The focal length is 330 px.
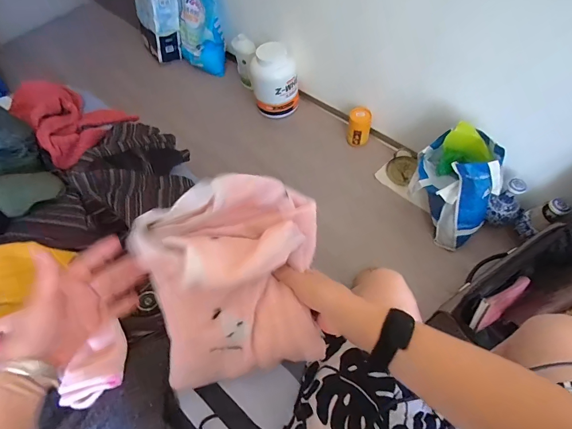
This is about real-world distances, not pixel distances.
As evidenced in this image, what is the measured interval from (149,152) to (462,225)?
0.89 m

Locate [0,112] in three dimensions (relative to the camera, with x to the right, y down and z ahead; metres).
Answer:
(-0.527, -0.189, 0.616)

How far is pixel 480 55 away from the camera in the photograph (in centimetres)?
123.6

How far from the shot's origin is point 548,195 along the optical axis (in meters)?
1.31

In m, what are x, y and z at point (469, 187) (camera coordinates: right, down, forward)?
(0.512, -0.074, 0.932)

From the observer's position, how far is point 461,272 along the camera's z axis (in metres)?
1.04

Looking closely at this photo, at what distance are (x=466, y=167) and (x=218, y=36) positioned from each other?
1.25m

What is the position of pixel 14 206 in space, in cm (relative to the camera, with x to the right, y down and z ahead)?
(-47.1, -1.4, 57.8)

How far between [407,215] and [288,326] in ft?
2.82

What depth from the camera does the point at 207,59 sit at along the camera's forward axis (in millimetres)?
1558

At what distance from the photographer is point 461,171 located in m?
0.91

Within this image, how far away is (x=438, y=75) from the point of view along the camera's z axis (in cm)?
150.0

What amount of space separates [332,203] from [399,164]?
29.1cm

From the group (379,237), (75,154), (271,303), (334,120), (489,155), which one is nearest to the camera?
(271,303)

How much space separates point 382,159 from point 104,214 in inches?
39.94

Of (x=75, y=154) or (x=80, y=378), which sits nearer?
(x=80, y=378)

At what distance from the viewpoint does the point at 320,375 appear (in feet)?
1.49

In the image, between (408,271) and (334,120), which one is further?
(334,120)

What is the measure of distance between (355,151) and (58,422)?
1150 millimetres

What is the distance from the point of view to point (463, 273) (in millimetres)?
1032

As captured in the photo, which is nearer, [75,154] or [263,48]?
[75,154]

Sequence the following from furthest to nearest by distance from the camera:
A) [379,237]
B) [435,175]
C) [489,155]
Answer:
[379,237] > [435,175] > [489,155]

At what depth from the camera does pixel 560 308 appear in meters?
0.87
